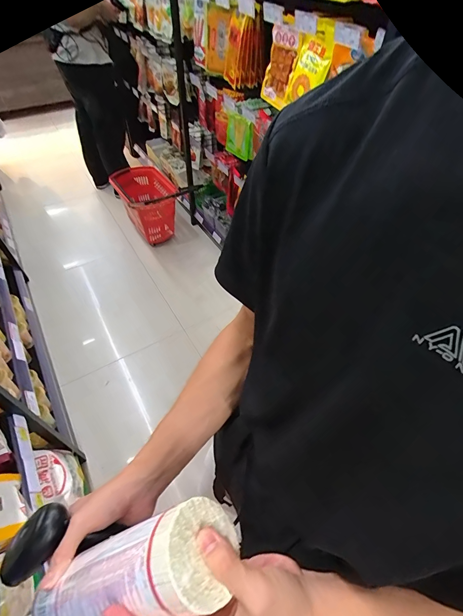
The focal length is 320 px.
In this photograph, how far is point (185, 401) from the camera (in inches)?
16.35

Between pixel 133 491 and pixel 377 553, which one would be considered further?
pixel 133 491

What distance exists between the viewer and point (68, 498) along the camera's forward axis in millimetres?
956

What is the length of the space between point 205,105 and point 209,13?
0.41 metres

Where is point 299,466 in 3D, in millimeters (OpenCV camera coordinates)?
(60, 141, 281)

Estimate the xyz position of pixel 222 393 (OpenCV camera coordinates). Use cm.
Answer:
(-1.2, 11.3, 41.6)

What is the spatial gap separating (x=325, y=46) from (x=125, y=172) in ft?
4.73

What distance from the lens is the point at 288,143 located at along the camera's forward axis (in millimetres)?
232

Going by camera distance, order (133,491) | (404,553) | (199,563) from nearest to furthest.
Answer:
(404,553) → (199,563) → (133,491)

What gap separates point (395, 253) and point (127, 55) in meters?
2.59

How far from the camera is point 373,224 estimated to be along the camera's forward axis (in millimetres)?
186

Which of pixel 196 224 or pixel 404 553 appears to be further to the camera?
pixel 196 224

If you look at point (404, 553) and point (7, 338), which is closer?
point (404, 553)

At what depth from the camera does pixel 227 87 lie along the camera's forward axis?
1.38 meters

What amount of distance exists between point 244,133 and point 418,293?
1.48 m

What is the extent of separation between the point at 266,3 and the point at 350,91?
1.08 meters

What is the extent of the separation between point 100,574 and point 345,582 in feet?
0.68

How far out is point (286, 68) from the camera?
3.527ft

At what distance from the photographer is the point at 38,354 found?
1418mm

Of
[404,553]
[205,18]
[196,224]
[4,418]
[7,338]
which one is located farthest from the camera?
[196,224]

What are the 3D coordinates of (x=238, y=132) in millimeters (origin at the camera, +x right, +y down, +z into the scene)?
(34, -804, 1444)

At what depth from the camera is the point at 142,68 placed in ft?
6.48

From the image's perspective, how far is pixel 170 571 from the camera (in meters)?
0.21
